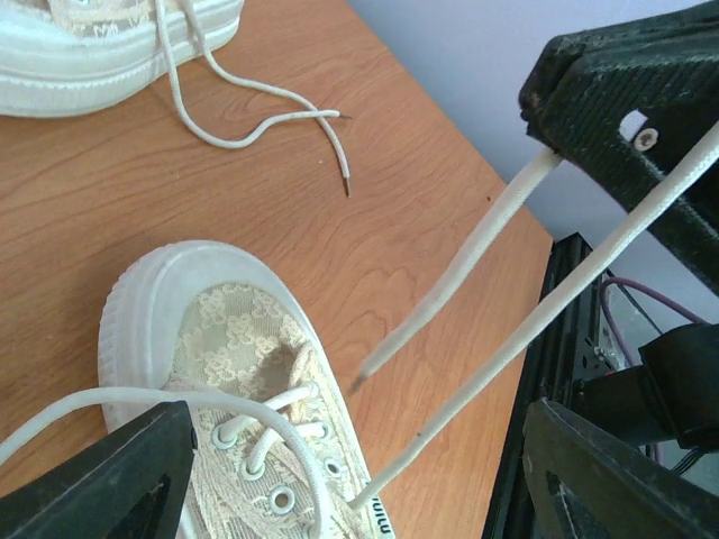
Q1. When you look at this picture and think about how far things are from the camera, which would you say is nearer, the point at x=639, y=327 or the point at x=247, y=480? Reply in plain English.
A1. The nearer one is the point at x=247, y=480.

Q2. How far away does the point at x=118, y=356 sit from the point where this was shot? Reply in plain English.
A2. Around 17.0 centimetres.

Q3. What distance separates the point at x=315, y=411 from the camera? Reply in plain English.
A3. Close to 19.0 centimetres.

